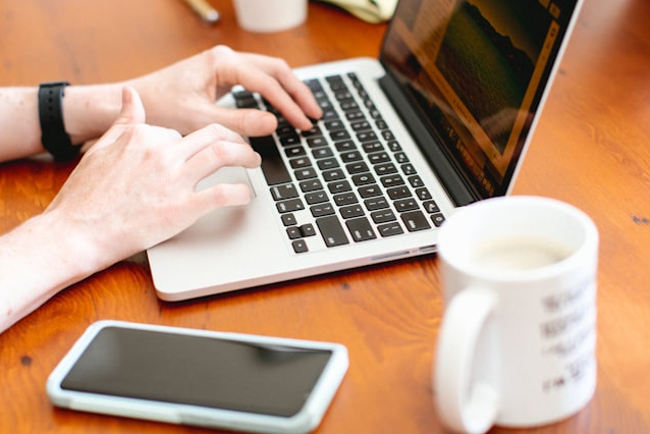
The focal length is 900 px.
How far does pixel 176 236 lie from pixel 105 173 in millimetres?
84

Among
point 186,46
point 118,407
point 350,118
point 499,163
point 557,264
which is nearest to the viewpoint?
point 557,264

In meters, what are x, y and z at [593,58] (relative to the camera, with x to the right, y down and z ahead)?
(0.32, -0.19, 1.05)

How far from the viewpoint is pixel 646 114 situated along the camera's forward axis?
0.93 meters

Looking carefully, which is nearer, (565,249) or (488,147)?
(565,249)

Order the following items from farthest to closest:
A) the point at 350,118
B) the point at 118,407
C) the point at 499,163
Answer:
the point at 350,118 → the point at 499,163 → the point at 118,407

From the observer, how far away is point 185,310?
0.73 m

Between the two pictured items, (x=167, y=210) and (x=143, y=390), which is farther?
(x=167, y=210)

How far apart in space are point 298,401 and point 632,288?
0.28 meters

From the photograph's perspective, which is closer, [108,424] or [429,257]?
[108,424]

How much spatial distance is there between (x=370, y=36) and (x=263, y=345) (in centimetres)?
62

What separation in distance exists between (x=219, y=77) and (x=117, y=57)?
0.81 feet

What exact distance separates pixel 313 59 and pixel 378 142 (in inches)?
10.3

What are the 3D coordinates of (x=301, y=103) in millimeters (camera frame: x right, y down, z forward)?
(-25, -121, 963)

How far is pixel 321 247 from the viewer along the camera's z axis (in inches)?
29.9

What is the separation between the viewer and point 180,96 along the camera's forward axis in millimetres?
954

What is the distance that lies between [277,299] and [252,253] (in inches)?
2.0

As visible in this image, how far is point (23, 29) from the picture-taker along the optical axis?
126 centimetres

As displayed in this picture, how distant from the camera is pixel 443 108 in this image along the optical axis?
34.3 inches

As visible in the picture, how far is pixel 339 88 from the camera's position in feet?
3.35

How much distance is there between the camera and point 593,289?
1.82 feet

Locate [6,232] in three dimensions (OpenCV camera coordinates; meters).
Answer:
(-0.30, 0.01, 0.85)

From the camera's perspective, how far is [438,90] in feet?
2.92
